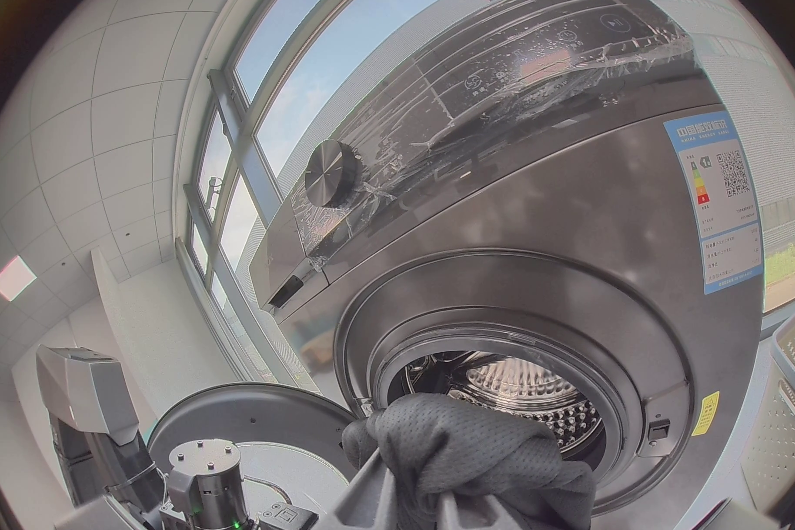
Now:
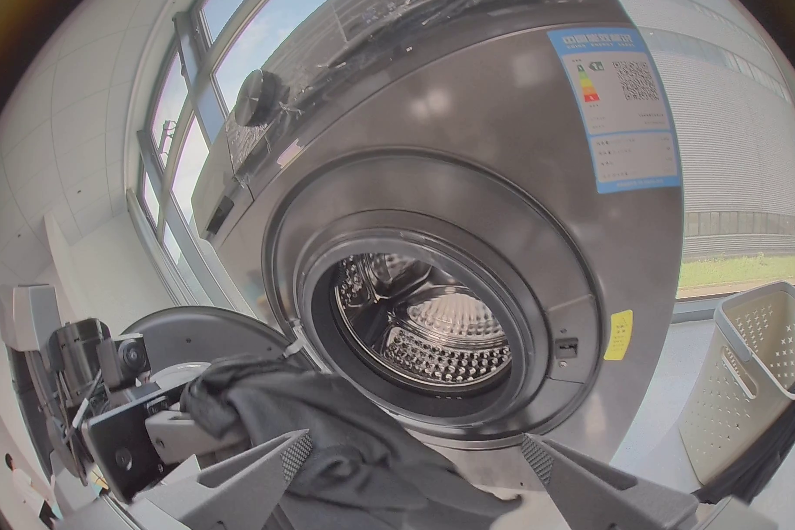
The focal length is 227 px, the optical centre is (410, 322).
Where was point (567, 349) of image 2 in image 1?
[659, 430]
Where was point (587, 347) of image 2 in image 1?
[677, 427]
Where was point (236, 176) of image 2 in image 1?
[309, 257]
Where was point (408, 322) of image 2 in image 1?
[468, 386]
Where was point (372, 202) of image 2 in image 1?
[473, 299]
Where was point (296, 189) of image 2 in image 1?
[382, 279]
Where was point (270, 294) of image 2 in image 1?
[339, 372]
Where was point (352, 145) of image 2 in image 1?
[455, 241]
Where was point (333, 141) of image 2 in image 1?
[432, 234]
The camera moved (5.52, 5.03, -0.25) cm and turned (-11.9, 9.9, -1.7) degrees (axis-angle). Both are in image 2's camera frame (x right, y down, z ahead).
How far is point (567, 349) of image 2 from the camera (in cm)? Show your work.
Match in image 1: (659, 430)
Lens distortion: too large to triangulate
Depth ~ 19.4 cm
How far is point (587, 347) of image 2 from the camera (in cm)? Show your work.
Match in image 1: (677, 427)
Lens distortion: too large to triangulate
Depth ~ 18.1 cm
